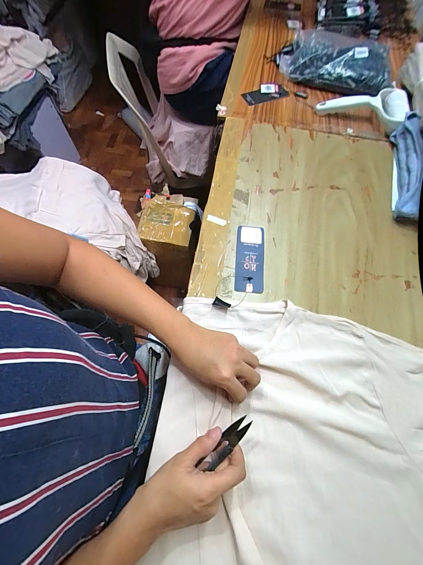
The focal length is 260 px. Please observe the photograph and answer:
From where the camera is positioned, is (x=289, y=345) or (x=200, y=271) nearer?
(x=289, y=345)

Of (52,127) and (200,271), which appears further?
(52,127)

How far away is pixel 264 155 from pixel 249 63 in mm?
366

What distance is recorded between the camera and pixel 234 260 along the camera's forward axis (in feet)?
1.372

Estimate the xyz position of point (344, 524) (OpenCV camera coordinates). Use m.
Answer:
(0.150, 0.274, 0.291)

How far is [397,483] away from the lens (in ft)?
1.007

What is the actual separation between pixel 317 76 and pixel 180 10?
42.1 centimetres

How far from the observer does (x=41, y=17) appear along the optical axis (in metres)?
1.348

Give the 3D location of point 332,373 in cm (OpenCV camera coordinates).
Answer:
(16.5, 12.4, 34.9)

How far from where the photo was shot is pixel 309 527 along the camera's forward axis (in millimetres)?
287

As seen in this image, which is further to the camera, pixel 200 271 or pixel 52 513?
pixel 200 271

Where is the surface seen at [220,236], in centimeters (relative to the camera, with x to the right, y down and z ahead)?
(1.6, -7.9, 43.4)

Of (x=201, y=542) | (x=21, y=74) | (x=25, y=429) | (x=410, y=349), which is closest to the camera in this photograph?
(x=25, y=429)

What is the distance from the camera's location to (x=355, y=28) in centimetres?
72.8

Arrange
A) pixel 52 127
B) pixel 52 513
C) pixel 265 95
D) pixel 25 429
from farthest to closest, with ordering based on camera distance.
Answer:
pixel 52 127, pixel 265 95, pixel 52 513, pixel 25 429

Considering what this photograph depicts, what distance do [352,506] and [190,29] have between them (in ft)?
3.578

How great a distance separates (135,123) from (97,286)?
6.128ft

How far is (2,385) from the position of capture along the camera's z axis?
148 millimetres

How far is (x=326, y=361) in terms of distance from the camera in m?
0.353

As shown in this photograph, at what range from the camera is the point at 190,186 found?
1.130 m

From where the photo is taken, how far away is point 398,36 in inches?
28.84

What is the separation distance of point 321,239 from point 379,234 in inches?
4.23

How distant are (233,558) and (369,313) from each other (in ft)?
1.153
